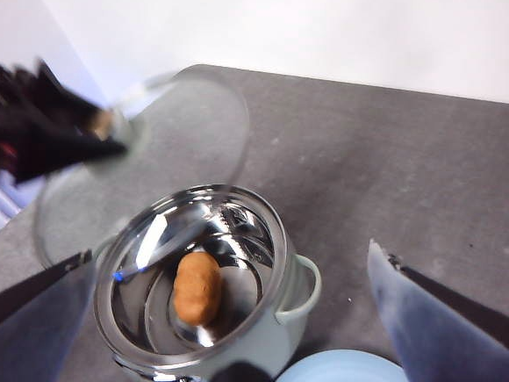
what correction lines the end effector up with the steamer near (285,304)? horizontal and vertical
Answer in metres. Count right and up as positive.
[+0.052, -0.189]
Does the orange-brown potato near (197,285) lie left or right of the jaws?
left
How far forward, along the gripper's axis, is the steamer near (285,304) from the tips of the jaws (metres)?
0.218
How far forward along the approach axis does the orange-brown potato near (197,285) sit relative to the gripper's fingertips (metres)?
0.277
